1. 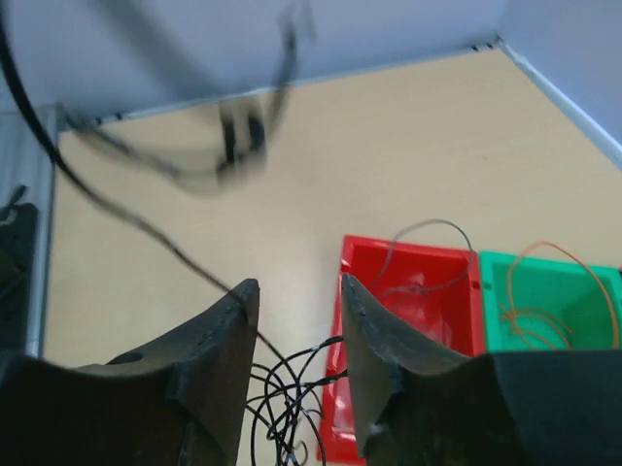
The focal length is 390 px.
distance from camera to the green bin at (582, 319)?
13.7 inches
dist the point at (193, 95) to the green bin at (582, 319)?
23.1 inches
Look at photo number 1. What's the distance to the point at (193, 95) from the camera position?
23.8 inches
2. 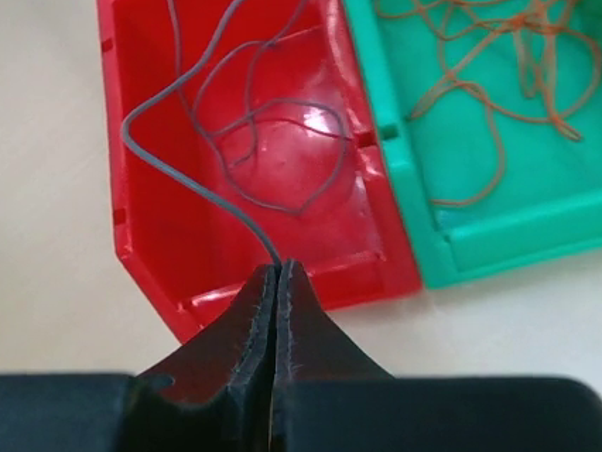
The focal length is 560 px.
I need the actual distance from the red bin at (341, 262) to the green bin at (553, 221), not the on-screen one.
3.5 inches
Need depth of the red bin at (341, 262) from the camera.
9.7 inches
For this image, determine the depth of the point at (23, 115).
15.4 inches
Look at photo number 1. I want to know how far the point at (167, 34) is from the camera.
20.5 inches
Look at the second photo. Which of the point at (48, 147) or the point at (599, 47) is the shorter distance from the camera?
the point at (599, 47)
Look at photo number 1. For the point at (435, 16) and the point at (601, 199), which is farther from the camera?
the point at (435, 16)
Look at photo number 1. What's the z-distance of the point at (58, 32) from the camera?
19.1 inches
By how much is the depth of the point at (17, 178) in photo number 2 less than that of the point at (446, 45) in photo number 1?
11.4 inches
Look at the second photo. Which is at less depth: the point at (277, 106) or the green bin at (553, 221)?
the green bin at (553, 221)
